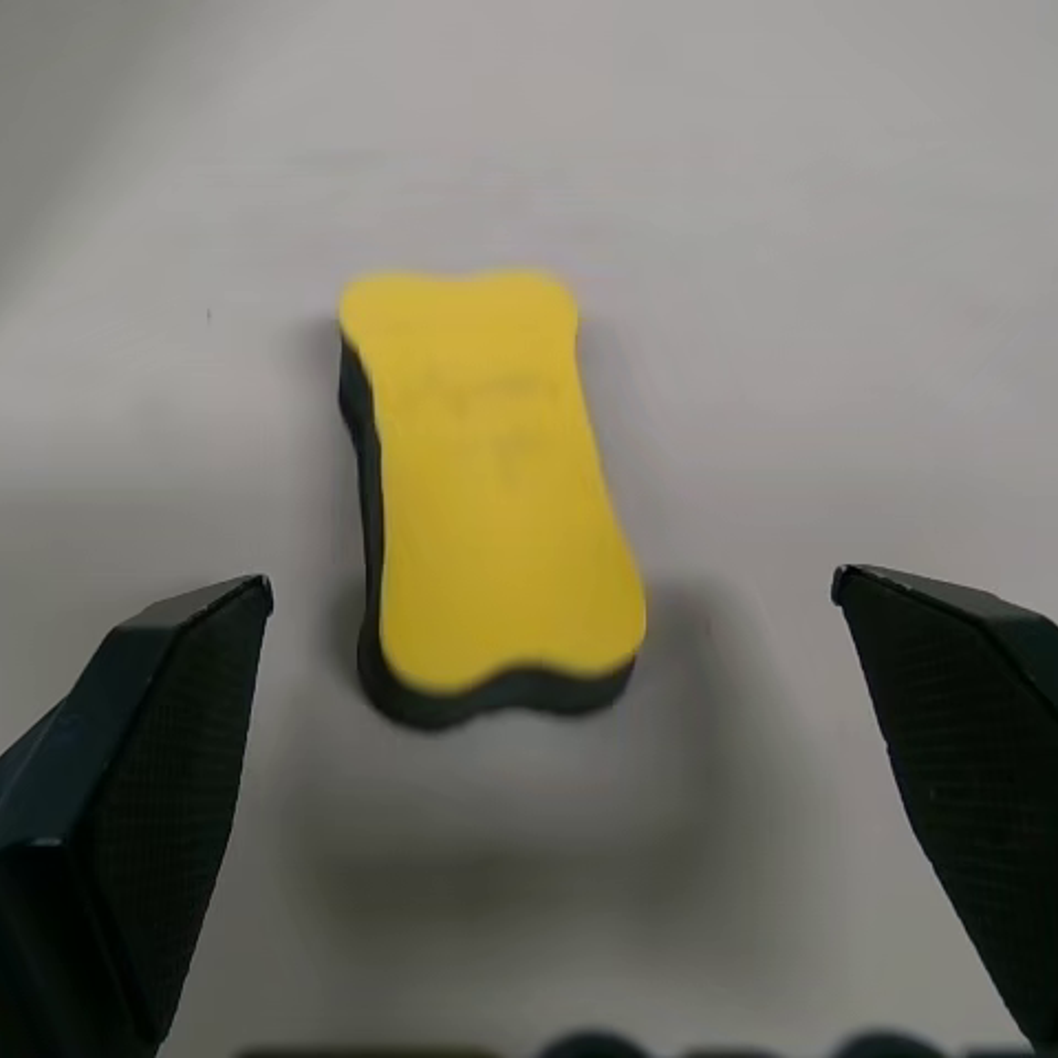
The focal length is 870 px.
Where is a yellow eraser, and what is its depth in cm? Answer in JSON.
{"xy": [490, 497], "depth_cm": 12.0}
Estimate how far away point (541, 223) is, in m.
0.167
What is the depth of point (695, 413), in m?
0.150
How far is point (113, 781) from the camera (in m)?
0.062
